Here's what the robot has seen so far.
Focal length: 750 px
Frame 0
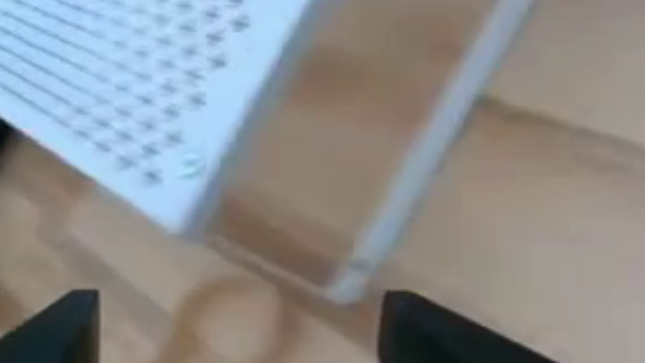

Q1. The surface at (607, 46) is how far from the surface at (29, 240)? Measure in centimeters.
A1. Approx. 36.3 cm.

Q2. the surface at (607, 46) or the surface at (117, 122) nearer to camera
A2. The surface at (117, 122).

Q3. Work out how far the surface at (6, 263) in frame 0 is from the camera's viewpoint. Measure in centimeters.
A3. Approx. 49.0 cm.

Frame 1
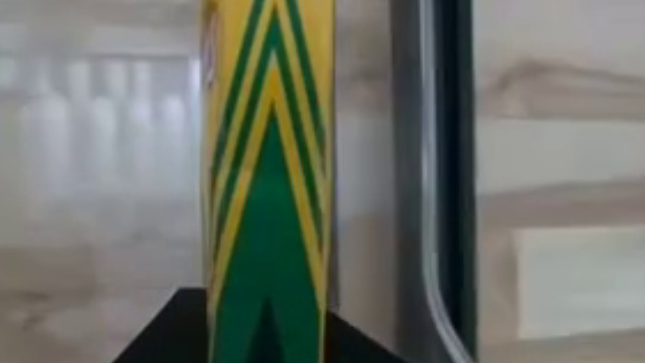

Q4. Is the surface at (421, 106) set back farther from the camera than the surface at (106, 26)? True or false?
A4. True.

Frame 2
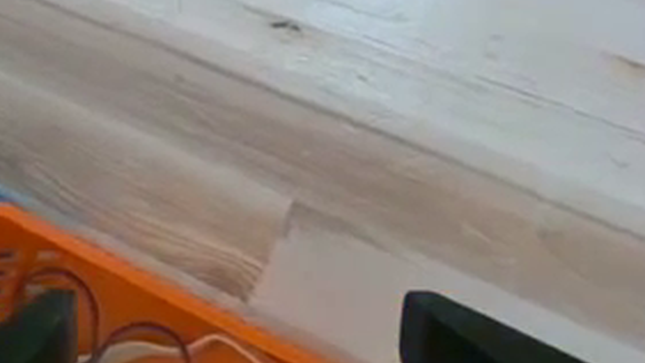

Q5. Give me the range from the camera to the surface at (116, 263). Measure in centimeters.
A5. Approx. 23.1 cm.

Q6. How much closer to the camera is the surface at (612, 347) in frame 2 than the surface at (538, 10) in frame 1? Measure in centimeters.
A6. 4.2 cm.

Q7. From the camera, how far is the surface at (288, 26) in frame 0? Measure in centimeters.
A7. Approx. 25.8 cm.

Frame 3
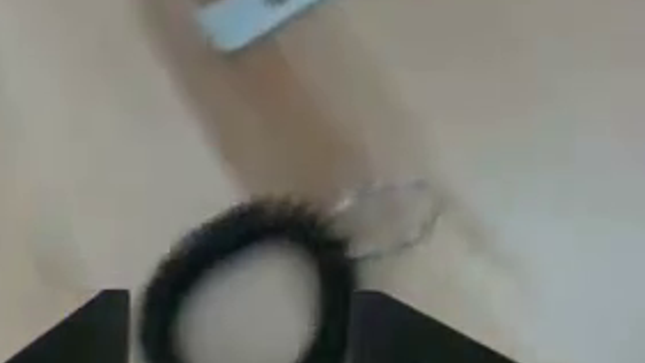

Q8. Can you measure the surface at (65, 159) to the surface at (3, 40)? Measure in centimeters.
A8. Approx. 4.7 cm.

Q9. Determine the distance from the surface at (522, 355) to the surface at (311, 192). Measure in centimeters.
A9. Approx. 5.7 cm.

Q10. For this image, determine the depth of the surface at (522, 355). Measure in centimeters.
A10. Approx. 16.2 cm.

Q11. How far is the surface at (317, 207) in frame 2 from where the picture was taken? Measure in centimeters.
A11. Approx. 28.5 cm.

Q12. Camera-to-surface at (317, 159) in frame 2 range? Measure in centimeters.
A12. Approx. 28.6 cm.

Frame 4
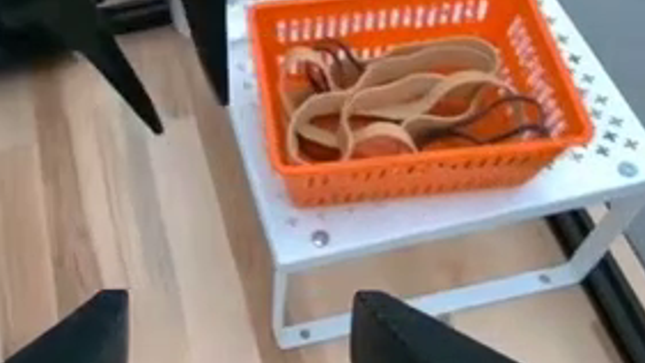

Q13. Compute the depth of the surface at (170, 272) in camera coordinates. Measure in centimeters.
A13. Approx. 53.5 cm.

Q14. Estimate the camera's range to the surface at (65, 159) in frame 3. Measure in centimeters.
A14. Approx. 19.4 cm.

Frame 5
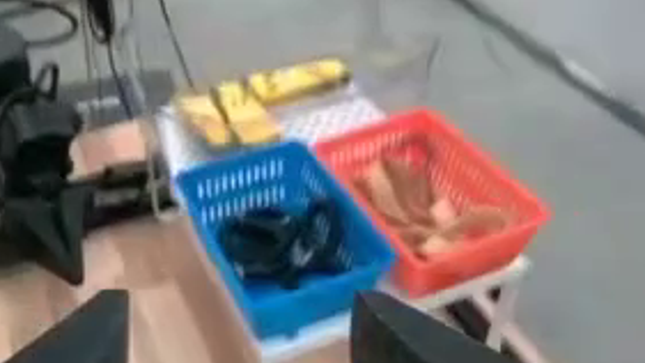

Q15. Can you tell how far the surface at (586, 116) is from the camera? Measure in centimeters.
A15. Approx. 253.8 cm.

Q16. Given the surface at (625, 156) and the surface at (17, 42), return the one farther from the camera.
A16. The surface at (625, 156).

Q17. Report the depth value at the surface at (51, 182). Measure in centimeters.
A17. Approx. 58.2 cm.

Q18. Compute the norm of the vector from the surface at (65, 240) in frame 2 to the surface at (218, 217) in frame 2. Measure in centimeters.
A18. Approx. 7.1 cm.

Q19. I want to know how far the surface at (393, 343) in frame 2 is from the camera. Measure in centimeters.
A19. Approx. 28.3 cm.

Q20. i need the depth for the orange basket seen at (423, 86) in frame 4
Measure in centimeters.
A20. Approx. 43.6 cm.

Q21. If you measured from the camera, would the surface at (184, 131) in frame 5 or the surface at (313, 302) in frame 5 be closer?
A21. The surface at (313, 302) in frame 5.

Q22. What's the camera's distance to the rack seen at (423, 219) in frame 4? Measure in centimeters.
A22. Approx. 41.7 cm.

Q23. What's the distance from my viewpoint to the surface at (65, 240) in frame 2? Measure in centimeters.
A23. Approx. 23.2 cm.

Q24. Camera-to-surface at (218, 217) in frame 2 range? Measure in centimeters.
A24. Approx. 28.8 cm.

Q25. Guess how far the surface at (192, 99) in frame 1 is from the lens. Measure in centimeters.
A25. Approx. 25.0 cm.

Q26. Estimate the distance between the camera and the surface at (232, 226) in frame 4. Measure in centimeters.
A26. Approx. 56.1 cm.

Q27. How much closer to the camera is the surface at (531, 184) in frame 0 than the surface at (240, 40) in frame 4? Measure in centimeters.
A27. 13.0 cm.

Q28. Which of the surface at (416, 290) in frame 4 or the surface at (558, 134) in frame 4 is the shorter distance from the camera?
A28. The surface at (558, 134) in frame 4.

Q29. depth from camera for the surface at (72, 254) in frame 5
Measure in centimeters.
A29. Approx. 55.7 cm.

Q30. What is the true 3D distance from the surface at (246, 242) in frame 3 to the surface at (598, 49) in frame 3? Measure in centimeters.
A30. Approx. 8.8 cm.

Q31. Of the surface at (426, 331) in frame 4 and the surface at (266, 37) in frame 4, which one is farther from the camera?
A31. The surface at (266, 37) in frame 4.

